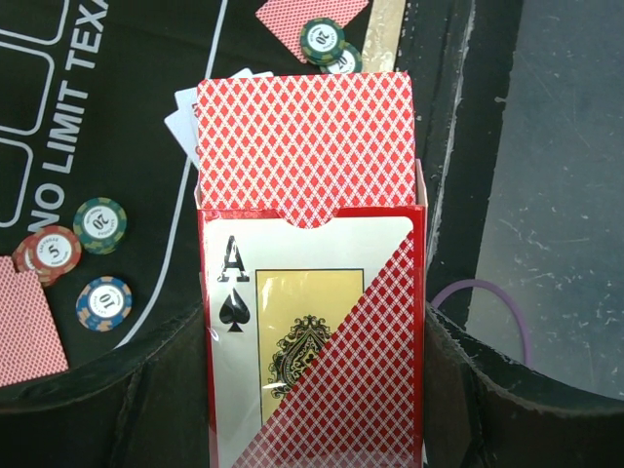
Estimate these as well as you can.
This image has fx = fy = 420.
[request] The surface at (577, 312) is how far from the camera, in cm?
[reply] 38.9 centimetres.
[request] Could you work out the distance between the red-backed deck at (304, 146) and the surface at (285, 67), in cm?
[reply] 29.3 centimetres.
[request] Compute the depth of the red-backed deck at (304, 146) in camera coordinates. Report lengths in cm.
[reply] 11.8 centimetres.
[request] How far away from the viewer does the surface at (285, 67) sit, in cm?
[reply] 38.2 centimetres.
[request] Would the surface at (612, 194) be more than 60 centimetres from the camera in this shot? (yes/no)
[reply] No.
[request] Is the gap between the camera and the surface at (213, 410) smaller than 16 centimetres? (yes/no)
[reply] Yes.
